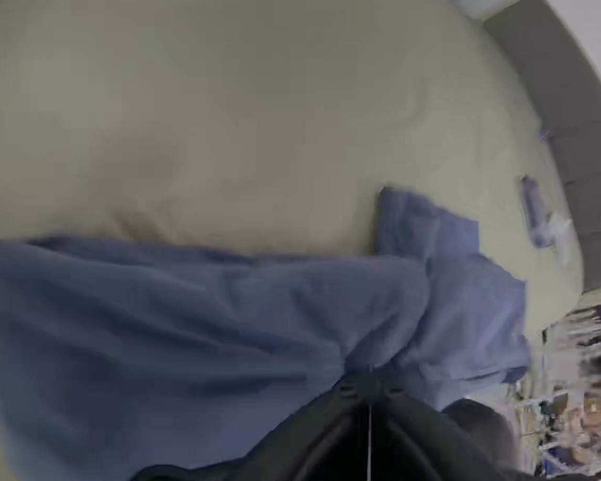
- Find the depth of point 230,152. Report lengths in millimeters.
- 169 millimeters.
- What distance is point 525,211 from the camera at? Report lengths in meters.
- 0.446 meters.
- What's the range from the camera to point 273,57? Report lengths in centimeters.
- 20.4 centimeters.
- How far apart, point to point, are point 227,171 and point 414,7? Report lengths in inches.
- 21.5 inches.
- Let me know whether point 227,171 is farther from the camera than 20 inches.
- No.
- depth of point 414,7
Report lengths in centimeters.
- 43.3 centimeters.
